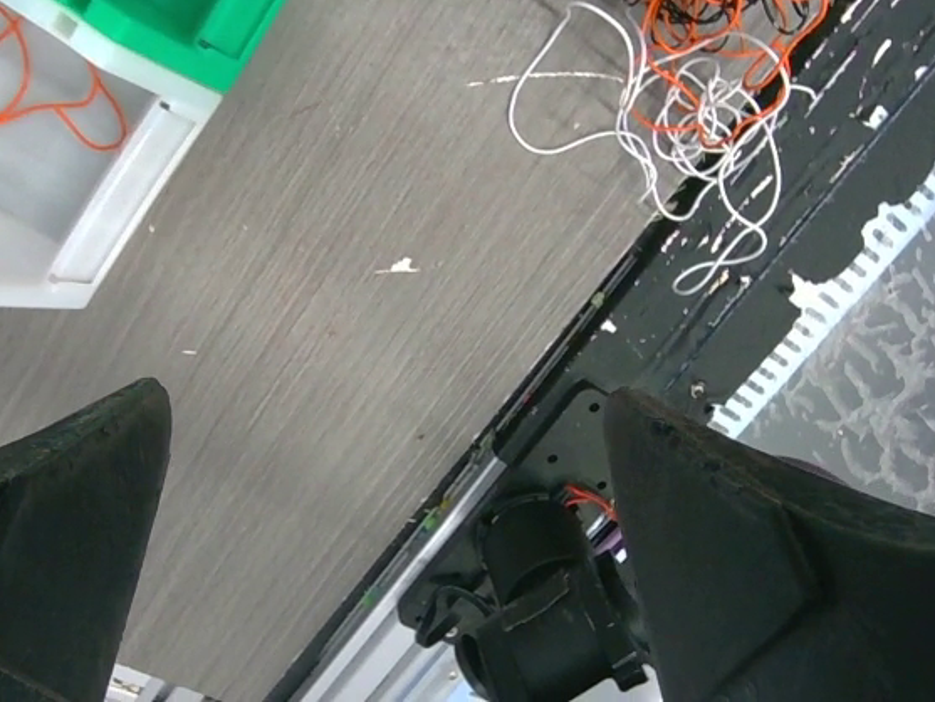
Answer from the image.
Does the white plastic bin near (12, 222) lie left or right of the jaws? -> Pretty sure it's left.
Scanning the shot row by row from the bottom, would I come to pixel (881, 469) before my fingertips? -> Yes.
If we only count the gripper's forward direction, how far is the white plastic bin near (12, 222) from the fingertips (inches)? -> Close to 6.6in.
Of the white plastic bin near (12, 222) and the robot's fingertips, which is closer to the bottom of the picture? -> The robot's fingertips are closer to the bottom edge than the white plastic bin near (12, 222).
